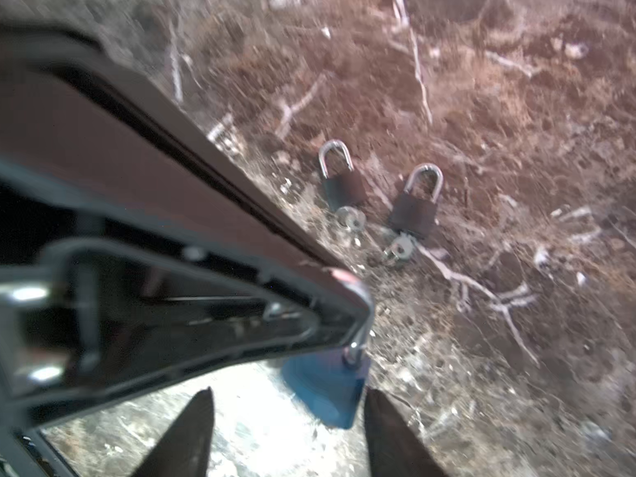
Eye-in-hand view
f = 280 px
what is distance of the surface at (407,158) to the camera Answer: I'd say 10.0 in.
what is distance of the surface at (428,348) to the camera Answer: I'd say 9.1 in.
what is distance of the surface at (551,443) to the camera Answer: I'd say 8.6 in.
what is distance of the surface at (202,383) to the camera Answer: I'd say 9.1 in.
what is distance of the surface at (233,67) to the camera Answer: I'd say 10.7 in.
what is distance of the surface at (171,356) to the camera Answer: I'd say 2.4 in.
